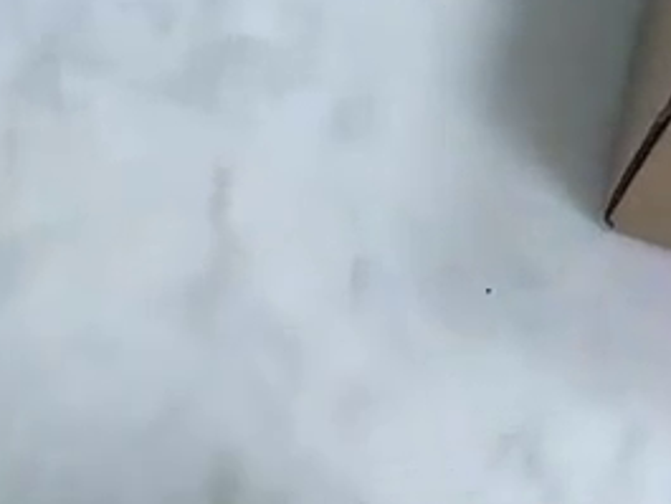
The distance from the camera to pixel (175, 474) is 167 mm.
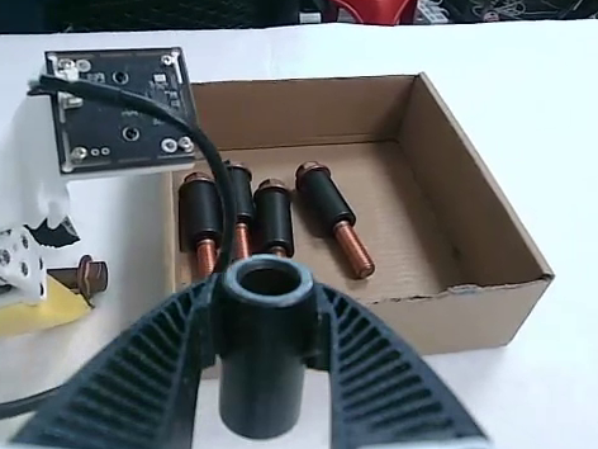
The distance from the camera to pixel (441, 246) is 300 mm.
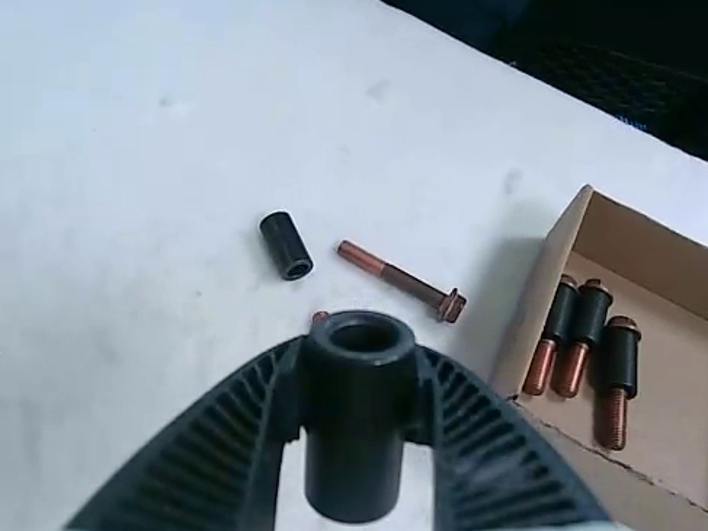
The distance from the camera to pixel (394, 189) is 399 mm.
